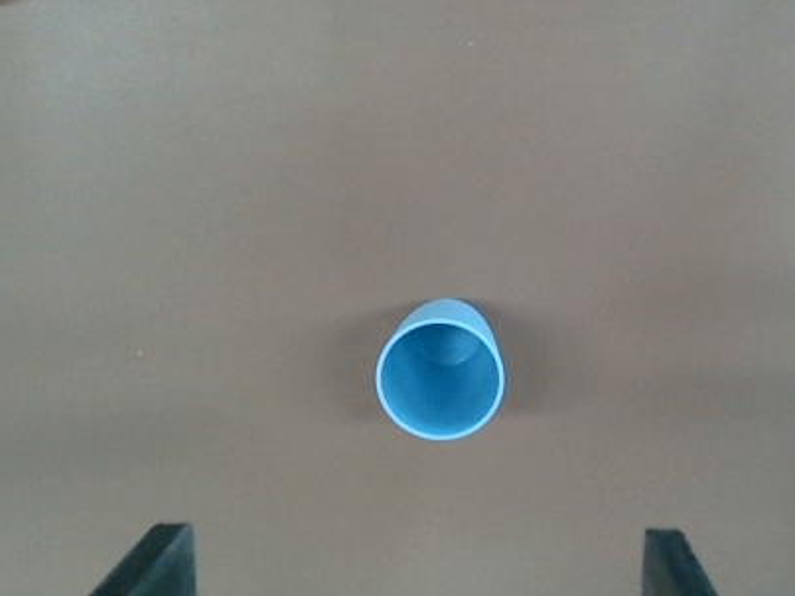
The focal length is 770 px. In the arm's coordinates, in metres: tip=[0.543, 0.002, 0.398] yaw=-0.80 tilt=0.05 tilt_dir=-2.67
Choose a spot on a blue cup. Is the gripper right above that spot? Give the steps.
Blue cup: at (438, 373)
Spot straight below the gripper: (464, 259)
Gap right in the image ≈ -0.019 m
Gap up in the image ≈ -0.082 m
Image right, in the arm's axes = (cos(yaw), sin(yaw)) = (cos(-0.80), sin(-0.80)) = (0.697, -0.717)
Image up, in the arm's axes = (-sin(yaw), cos(yaw)) = (0.717, 0.697)
Move = gap right · image right + gap up · image up = -0.019 · (0.697, -0.717) + (-0.082) · (0.717, 0.697) = (-0.072, -0.044) m
New position = tip + move = (0.543, 0.002) + (-0.072, -0.044) = (0.471, -0.042) m
Length of the move = √((-0.072)² + (-0.044)²) = 0.084 m
Lined up (within 0.02 m)? 0.084 ≥ 0.02, so no
